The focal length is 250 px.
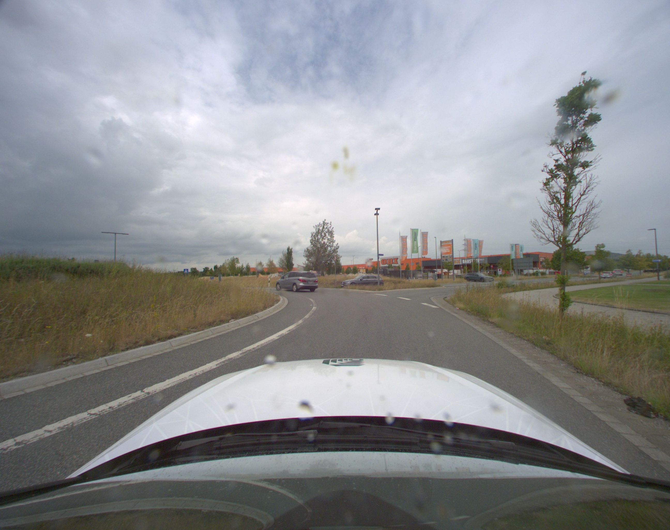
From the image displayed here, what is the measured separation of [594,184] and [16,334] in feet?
42.6

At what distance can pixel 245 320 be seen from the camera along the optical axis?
285 inches

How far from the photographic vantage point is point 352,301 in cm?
1235

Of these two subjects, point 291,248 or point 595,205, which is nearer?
point 595,205

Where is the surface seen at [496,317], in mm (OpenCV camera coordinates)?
(4654, 1570, 7459)

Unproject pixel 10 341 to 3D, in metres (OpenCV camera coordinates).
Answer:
(-6.38, 1.49, 4.85)

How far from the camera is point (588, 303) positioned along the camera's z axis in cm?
1033

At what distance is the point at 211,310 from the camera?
786cm

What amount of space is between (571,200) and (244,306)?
1006 cm

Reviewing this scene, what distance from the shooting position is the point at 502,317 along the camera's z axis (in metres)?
7.43

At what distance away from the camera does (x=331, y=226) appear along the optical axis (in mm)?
45955

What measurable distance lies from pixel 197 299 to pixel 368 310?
21.4ft

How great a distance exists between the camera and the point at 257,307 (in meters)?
8.32

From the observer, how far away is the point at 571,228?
21.1ft

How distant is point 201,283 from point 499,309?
1273cm

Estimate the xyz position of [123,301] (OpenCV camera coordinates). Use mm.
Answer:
(-6202, 1073, 7205)

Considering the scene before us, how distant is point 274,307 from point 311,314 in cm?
204

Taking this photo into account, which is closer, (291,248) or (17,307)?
(17,307)

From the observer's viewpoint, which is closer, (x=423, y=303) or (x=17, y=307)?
(x=17, y=307)

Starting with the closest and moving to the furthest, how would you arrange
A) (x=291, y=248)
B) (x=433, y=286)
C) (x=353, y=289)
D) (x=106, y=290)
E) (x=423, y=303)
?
(x=106, y=290)
(x=423, y=303)
(x=353, y=289)
(x=433, y=286)
(x=291, y=248)

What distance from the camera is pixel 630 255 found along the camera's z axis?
46635 mm

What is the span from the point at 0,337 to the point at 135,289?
3.75m

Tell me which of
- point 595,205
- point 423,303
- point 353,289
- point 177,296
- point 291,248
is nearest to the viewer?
point 595,205
